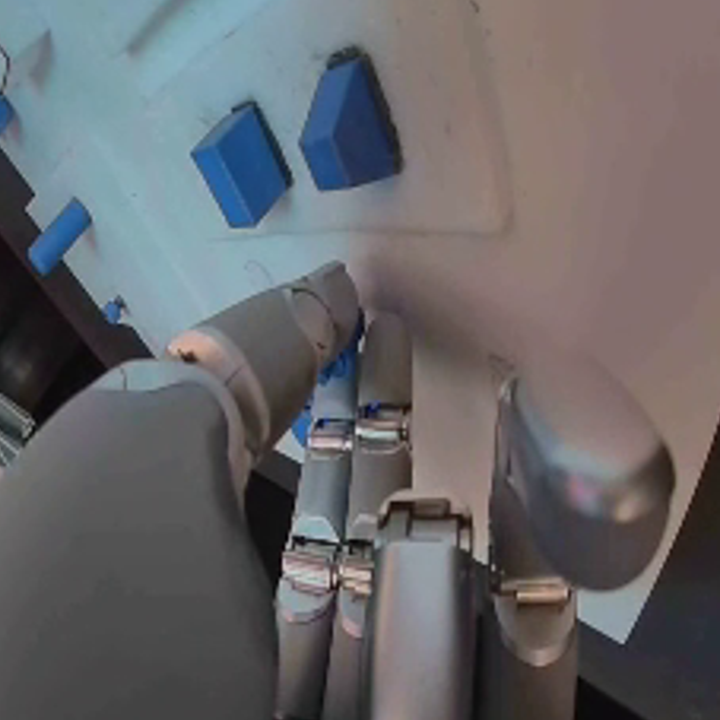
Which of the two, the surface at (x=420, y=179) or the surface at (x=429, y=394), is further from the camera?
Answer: the surface at (x=429, y=394)
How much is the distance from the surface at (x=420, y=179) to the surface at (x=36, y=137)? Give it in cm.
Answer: 23.4 centimetres
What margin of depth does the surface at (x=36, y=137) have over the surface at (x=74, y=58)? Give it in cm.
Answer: 6.1 centimetres
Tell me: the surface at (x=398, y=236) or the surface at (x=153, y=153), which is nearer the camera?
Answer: the surface at (x=398, y=236)
